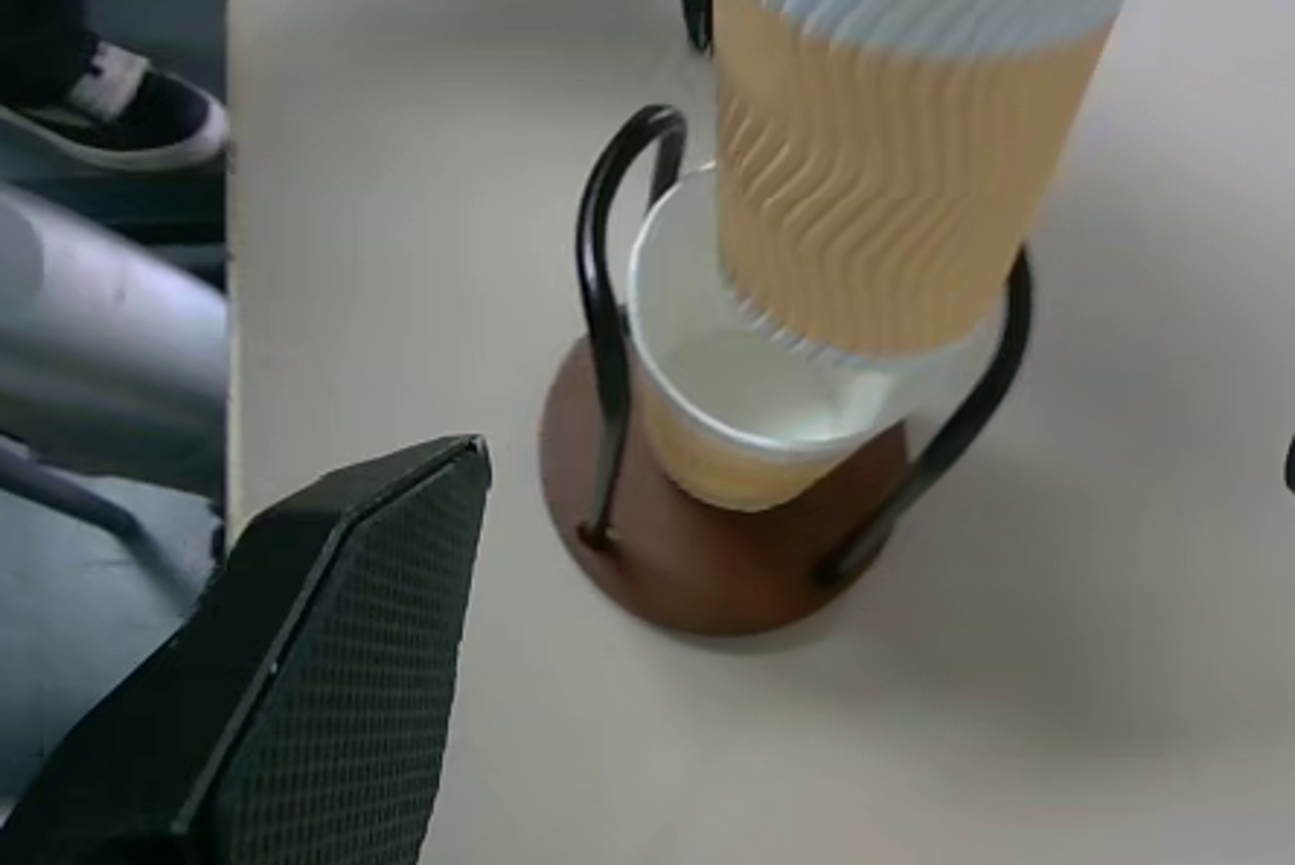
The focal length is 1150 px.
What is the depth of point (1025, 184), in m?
0.184
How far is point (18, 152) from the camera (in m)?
1.091
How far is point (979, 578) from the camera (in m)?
0.332
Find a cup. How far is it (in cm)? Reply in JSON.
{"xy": [915, 30], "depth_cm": 15.4}
